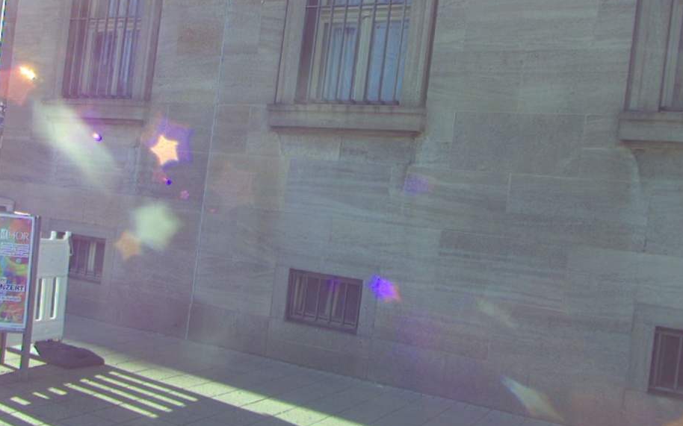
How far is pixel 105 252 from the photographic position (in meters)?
8.64

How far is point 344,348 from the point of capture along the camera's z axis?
7329 mm

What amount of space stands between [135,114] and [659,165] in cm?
544

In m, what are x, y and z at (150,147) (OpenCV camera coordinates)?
(-2.27, -0.75, 8.52)

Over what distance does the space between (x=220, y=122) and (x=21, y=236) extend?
3.16m

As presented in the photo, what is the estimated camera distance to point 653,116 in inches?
250

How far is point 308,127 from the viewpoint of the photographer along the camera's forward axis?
760 centimetres

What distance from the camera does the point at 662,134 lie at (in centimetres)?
634

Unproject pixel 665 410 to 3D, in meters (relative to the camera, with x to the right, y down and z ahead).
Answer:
(2.53, 1.51, 6.22)

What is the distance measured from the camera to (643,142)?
6.42m

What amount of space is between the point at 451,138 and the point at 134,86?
386cm

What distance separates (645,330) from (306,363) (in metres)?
3.07

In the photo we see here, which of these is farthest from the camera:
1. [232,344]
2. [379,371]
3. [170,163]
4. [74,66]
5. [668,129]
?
[74,66]

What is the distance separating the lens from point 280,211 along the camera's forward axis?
7.75m

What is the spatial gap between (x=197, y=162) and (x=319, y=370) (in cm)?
265

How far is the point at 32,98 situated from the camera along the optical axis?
933 cm

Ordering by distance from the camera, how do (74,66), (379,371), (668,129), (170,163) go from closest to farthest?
(668,129), (379,371), (170,163), (74,66)

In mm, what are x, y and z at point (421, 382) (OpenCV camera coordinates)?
(717, 1523, 7000)

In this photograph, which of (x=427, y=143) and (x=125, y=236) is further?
(x=125, y=236)

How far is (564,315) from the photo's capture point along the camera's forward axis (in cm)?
661

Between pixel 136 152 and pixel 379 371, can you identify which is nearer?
pixel 379 371

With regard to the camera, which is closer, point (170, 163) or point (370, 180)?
point (370, 180)

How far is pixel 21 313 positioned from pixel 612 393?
4828mm
